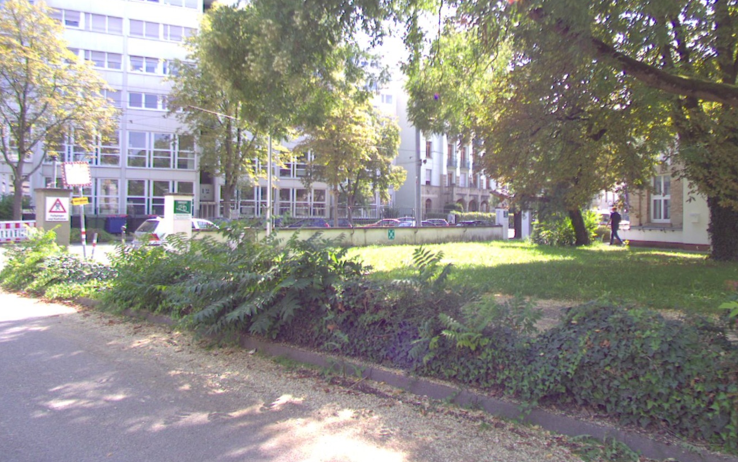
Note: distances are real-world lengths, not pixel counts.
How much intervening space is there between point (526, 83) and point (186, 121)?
3290 cm

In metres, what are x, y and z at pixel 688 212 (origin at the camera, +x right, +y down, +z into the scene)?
(12.66, -0.73, 21.14)

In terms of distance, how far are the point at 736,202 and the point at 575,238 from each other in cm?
1095

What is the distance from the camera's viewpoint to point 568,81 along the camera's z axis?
12.7 metres

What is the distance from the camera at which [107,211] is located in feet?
141

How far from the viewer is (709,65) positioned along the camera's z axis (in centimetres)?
1147

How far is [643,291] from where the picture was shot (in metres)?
8.38

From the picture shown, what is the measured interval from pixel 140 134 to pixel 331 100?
121 ft

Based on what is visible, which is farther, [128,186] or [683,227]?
[128,186]

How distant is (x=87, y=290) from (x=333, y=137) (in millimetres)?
16704

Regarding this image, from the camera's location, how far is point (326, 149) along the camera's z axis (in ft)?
81.7

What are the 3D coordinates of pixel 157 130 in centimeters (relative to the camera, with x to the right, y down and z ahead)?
(-1680, -781, 4410)

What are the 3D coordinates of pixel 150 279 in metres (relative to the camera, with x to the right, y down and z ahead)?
(-2.79, 0.60, 7.21)

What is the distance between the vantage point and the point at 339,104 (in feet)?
38.2

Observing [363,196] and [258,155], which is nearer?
[258,155]

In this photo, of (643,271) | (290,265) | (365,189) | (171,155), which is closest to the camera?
(290,265)

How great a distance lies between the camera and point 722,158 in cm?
1188

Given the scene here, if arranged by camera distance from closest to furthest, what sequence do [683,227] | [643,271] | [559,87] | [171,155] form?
[643,271] < [559,87] < [683,227] < [171,155]

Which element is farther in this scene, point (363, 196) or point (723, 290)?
point (363, 196)

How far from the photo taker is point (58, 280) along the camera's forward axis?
943 cm

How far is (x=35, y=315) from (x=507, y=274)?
8051 mm

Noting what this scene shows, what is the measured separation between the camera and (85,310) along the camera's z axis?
8202mm

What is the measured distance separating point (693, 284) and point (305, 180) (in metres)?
41.1
